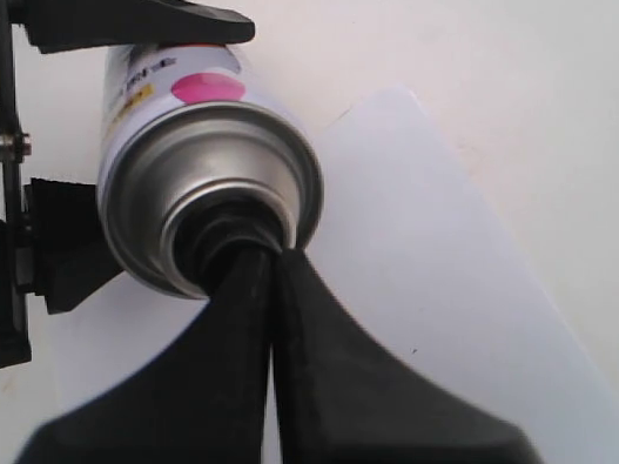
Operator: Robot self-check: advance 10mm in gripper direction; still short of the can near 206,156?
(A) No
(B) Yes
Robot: (B) Yes
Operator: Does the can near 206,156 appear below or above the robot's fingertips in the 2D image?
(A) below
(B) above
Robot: (B) above
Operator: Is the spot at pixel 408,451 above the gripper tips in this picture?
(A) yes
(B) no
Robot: (B) no
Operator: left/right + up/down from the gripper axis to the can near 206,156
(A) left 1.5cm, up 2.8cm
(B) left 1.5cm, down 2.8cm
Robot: (A) left 1.5cm, up 2.8cm
